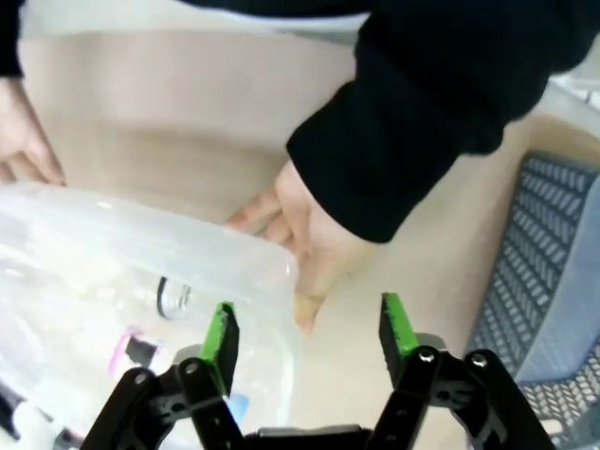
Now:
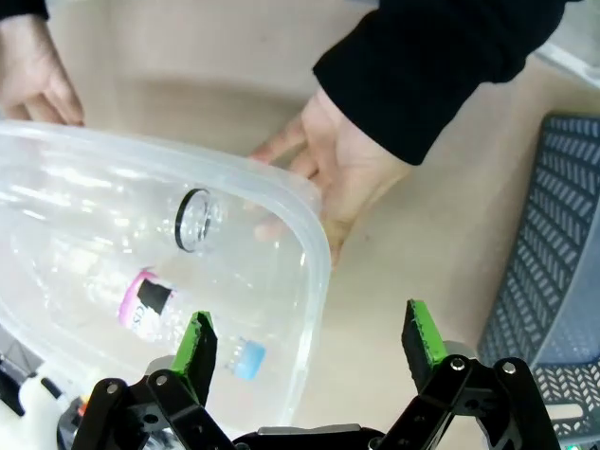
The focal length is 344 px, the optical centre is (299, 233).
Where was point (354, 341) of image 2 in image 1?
[339, 370]
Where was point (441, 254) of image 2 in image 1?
[420, 290]
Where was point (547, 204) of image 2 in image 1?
[522, 244]
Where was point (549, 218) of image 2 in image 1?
[524, 258]
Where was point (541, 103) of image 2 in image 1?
[520, 143]
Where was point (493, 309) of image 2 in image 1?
[471, 336]
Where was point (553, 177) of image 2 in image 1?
[529, 219]
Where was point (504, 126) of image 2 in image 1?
[482, 168]
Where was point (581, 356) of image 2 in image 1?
[560, 373]
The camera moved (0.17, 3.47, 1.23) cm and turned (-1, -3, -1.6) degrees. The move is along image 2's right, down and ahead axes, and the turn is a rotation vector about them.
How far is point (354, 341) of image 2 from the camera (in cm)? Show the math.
Match in image 1: (339, 370)
Lens distortion: too large to triangulate
Estimated depth ≈ 36.9 cm
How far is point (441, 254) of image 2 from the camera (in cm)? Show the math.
Match in image 1: (420, 290)
Lens distortion: too large to triangulate
Estimated depth ≈ 30.9 cm
